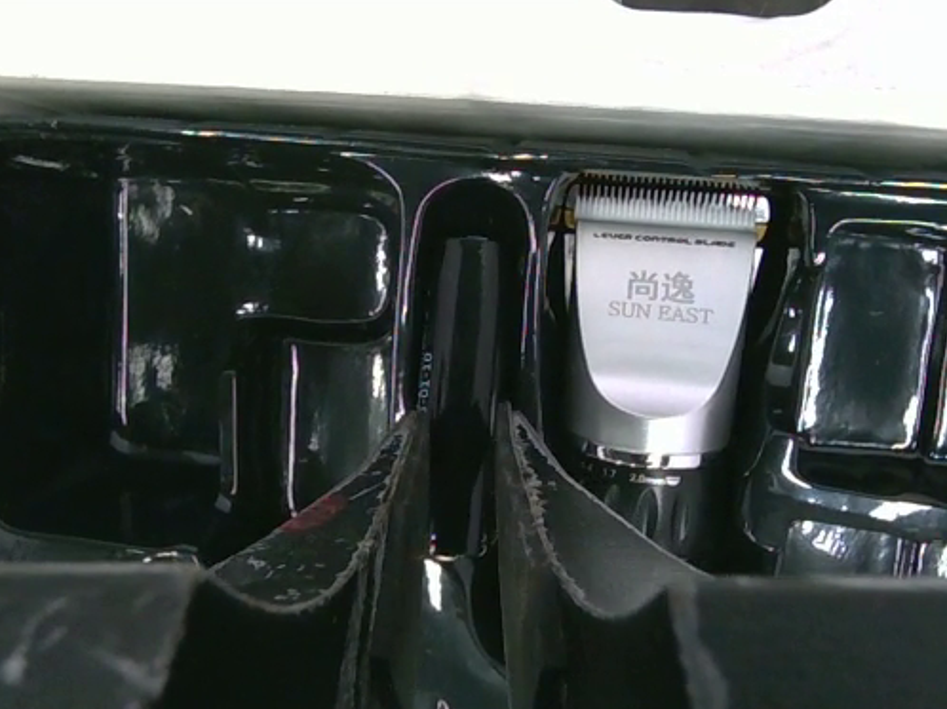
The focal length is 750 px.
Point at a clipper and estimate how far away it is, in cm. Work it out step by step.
Location: (666, 253)
Endpoints: (569, 347), (736, 376)
Apparent size = √((736 - 569)² + (376 - 347)²) = 169 px
Real size ≈ 3.5 cm
Distance from the camera = focal length × real size / apparent size = 750 × 3.5 / 169 = 15.5 cm
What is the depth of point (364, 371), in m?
0.197
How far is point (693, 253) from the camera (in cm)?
15.8
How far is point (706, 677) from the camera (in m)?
0.032
